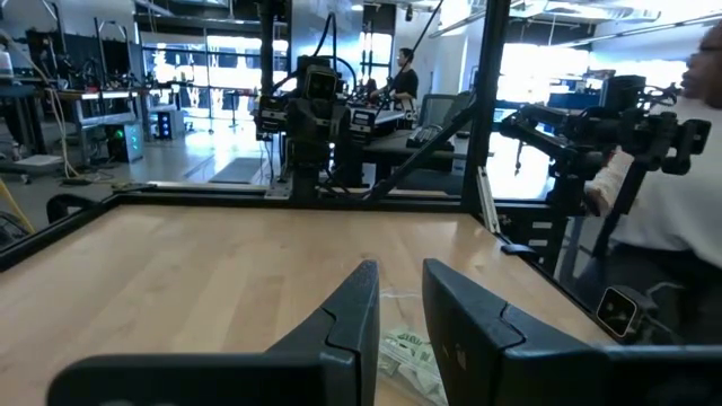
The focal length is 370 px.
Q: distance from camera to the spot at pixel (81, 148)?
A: approximately 414.0 cm
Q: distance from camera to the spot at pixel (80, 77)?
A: approximately 389.1 cm
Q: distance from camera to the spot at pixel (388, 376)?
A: approximately 32.5 cm
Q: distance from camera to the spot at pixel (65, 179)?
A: approximately 382.2 cm
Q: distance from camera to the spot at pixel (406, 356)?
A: approximately 33.9 cm
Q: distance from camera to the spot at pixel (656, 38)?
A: approximately 420.0 cm
